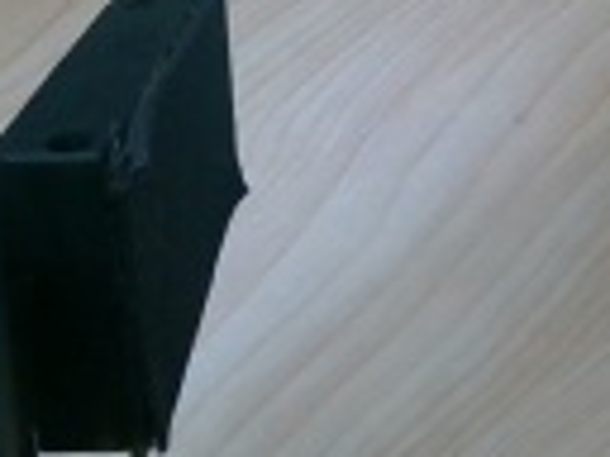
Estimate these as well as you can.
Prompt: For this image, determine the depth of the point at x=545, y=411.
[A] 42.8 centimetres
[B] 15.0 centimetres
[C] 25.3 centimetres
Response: [C] 25.3 centimetres

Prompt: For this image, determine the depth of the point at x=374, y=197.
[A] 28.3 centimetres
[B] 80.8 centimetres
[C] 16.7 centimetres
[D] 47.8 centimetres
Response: [A] 28.3 centimetres

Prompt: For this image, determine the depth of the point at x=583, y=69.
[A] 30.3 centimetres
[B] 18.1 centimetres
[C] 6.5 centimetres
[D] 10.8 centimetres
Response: [A] 30.3 centimetres

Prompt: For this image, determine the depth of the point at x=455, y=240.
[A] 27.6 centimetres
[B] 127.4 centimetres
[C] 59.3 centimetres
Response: [A] 27.6 centimetres

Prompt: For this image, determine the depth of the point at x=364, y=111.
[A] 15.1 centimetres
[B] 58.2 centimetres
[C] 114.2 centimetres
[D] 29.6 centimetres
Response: [D] 29.6 centimetres

